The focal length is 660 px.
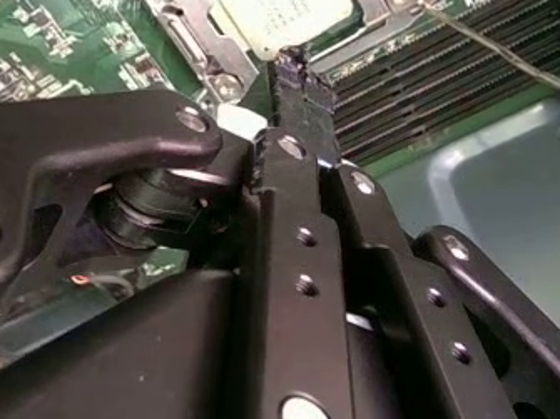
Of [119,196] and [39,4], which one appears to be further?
[39,4]

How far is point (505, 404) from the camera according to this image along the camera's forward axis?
84mm

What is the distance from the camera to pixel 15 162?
82mm

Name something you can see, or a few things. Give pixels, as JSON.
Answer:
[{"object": "thin wire locking lever", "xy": [498, 49]}]

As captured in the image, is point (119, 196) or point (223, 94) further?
point (223, 94)

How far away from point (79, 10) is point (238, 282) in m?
0.172

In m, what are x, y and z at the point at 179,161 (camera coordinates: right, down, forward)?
(-0.017, -0.008, 0.109)

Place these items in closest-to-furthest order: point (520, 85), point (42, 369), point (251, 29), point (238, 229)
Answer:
point (42, 369), point (238, 229), point (251, 29), point (520, 85)

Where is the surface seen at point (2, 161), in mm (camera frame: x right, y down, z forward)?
(-35, -6, 81)

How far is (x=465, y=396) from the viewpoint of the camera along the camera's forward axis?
8.0cm

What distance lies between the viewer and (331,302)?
86 millimetres

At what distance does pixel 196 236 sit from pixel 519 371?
56mm

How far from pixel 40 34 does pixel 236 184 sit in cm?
15.1

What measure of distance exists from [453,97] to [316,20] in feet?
0.203

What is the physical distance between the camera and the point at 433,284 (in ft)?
0.329

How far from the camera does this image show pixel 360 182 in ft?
0.420

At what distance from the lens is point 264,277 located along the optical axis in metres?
0.084

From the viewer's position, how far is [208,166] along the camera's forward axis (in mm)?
116
